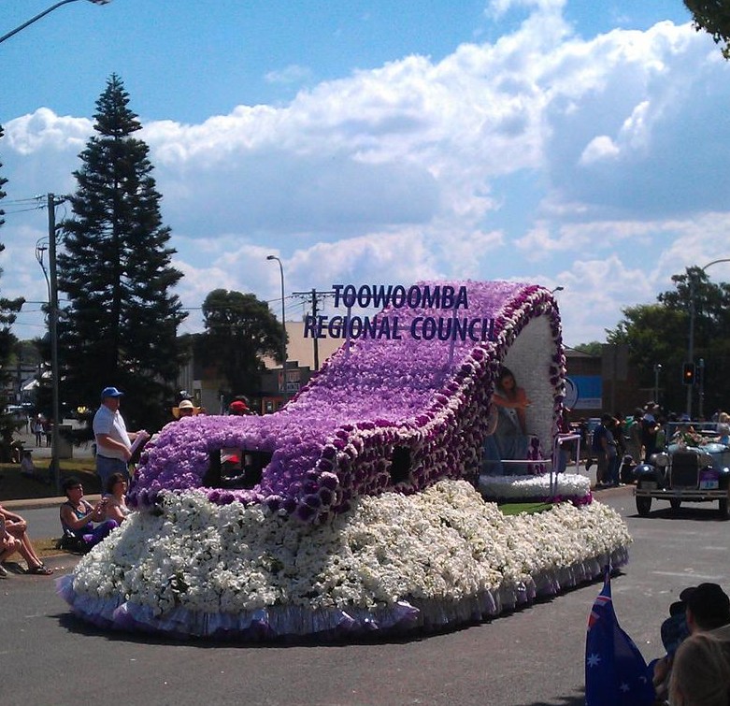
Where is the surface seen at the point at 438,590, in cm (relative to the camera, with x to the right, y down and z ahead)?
(62, 198, 955)

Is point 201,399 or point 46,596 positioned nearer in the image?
point 46,596

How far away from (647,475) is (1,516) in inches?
497

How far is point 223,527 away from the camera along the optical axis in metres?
9.68

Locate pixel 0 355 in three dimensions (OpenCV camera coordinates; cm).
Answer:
(-1183, 9, 3719)

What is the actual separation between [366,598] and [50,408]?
108ft

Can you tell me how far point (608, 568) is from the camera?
774cm

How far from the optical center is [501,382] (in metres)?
14.3

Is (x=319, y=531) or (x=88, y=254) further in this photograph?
(x=88, y=254)

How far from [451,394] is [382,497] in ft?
6.84

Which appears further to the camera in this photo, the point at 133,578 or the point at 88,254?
the point at 88,254

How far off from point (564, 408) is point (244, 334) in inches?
2337

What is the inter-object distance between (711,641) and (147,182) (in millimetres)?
38511

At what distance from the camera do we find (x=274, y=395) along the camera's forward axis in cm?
6053

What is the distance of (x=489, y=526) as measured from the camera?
1103cm

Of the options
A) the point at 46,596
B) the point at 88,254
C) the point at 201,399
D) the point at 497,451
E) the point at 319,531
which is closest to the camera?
the point at 319,531

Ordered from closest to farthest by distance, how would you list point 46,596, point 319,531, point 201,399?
1. point 319,531
2. point 46,596
3. point 201,399

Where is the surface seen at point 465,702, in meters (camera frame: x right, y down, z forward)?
(0.66, 2.28, 7.46)

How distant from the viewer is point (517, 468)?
14203 millimetres

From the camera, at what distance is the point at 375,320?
13750mm

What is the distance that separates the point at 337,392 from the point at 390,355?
30.0 inches

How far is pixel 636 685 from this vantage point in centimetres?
638

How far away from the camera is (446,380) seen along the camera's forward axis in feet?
40.1
